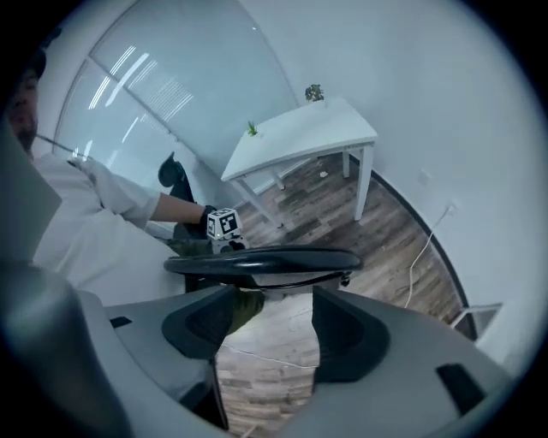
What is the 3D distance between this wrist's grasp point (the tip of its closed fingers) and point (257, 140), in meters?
0.885

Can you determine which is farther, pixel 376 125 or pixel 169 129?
pixel 169 129

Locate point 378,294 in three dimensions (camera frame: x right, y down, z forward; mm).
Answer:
(751, 505, 701)

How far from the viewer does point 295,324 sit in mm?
864

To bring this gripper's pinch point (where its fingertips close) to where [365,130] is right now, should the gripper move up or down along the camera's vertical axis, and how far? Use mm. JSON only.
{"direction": "up", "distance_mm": 445}

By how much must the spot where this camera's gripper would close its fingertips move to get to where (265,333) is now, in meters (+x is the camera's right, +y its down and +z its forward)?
(-0.058, 0.890, 0.812)

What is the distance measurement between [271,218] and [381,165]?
1103 mm

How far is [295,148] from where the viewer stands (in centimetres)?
53.1

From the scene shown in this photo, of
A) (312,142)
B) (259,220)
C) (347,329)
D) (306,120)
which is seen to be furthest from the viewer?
(259,220)

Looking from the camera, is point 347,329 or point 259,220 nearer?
point 347,329

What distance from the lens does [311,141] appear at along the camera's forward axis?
0.508m

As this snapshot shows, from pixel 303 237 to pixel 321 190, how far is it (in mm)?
544

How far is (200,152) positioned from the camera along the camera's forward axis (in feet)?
3.535

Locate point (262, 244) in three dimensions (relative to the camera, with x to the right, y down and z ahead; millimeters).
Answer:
(-115, 212, 1329)

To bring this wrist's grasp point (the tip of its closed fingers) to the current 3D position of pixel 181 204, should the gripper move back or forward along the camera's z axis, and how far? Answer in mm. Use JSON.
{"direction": "forward", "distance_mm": 261}

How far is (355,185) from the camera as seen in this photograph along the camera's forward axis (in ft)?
3.716

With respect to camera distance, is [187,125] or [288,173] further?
[288,173]

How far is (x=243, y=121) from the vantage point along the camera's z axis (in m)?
1.001

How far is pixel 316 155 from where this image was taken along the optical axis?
0.520 metres

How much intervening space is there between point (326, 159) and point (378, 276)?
137.3cm

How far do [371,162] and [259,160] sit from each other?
1.845 ft

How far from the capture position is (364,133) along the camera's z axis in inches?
15.67

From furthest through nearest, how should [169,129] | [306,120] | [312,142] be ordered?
[169,129] > [306,120] > [312,142]

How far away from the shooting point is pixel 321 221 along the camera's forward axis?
1148 millimetres

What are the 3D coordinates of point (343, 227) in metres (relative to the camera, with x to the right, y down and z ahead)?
(0.602, 0.035, 1.029)

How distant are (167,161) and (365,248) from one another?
64.74 inches

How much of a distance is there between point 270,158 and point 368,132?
451 millimetres
